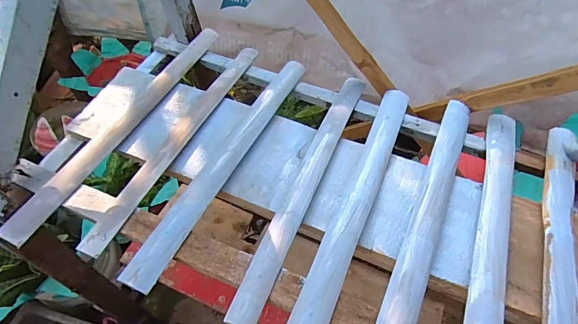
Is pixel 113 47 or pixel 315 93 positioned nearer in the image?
pixel 315 93

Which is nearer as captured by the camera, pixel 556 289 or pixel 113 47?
pixel 556 289

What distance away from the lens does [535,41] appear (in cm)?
90.3

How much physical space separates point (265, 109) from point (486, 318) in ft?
1.426

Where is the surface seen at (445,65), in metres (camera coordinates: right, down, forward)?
(0.459, -0.282, 1.033)

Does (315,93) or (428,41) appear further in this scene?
(428,41)

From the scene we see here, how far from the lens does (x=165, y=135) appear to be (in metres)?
0.607

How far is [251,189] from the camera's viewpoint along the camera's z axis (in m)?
0.539

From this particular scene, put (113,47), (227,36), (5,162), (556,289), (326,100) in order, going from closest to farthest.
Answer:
(556,289) < (5,162) < (326,100) < (227,36) < (113,47)

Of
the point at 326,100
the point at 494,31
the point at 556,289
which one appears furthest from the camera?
the point at 494,31

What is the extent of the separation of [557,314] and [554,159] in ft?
0.816

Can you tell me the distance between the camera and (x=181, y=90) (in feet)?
2.166

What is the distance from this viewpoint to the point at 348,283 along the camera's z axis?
915 millimetres

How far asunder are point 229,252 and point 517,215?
1.339 ft

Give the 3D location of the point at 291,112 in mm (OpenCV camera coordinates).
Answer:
(11, -183, 1303)

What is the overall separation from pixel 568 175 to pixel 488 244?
188 mm

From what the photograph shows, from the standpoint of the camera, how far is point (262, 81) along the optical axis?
0.680 meters

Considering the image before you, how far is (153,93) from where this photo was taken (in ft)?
2.071

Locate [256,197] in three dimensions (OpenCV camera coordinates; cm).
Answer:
(-4.9, 5.3, 53.1)

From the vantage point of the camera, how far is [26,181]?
560mm

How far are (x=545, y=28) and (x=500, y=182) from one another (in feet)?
1.964

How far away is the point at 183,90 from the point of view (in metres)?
0.660

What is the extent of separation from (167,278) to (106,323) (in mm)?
185
